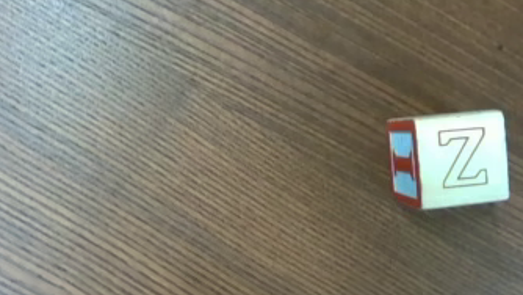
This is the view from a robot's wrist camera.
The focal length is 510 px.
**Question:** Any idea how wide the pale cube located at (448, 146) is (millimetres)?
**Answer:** 37 mm.

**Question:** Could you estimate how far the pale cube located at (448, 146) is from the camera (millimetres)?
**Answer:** 163 mm.

